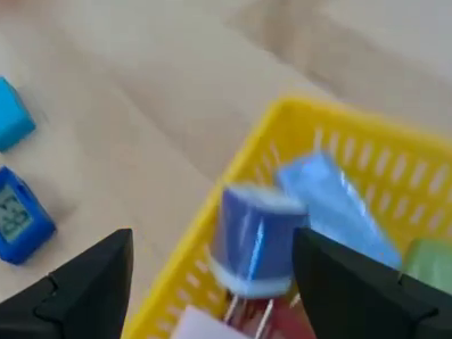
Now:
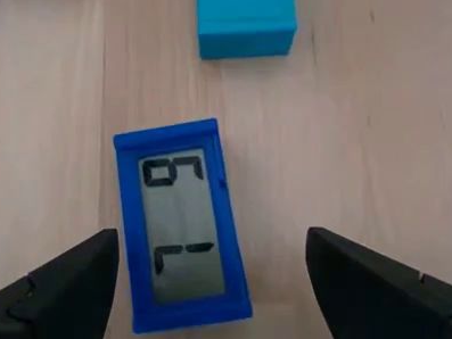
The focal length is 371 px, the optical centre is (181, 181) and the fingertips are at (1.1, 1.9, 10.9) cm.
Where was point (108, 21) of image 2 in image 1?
out of view
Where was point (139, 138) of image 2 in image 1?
out of view
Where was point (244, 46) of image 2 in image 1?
[13, 135]
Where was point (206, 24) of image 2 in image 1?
out of view
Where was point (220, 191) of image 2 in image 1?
[21, 192]
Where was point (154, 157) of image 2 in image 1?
out of view
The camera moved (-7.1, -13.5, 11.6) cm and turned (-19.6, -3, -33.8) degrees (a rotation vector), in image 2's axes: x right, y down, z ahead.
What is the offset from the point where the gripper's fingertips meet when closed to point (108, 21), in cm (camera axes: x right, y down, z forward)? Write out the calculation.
Match in image 1: out of view, so can't triangulate
Depth by eye: about 15.3 cm
Right of the camera = (x - centre x) * depth / focal length = (108 - 181) * 15.3 / 371 = -3.0 cm
Down from the camera = (y - centre y) * depth / focal length = (21 - 181) * 15.3 / 371 = -6.6 cm
Offset = (right, down, depth) - fingertips = (-3.0, -6.6, 15.3) - (1.1, 1.9, 10.9) = (-4.1, -8.5, 4.4) cm
If I closed now, would that point be between the fingertips? no
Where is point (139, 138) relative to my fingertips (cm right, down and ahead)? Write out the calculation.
Match in image 1: out of view, so can't triangulate
Depth by eye: about 11.9 cm
Right of the camera = (x - centre x) * depth / focal length = (139 - 181) * 11.9 / 371 = -1.3 cm
Down from the camera = (y - centre y) * depth / focal length = (138 - 181) * 11.9 / 371 = -1.4 cm
Offset = (right, down, depth) - fingertips = (-1.3, -1.4, 11.9) - (1.1, 1.9, 10.9) = (-2.4, -3.3, 1.0) cm
If I closed now, would that point be between the fingertips? no
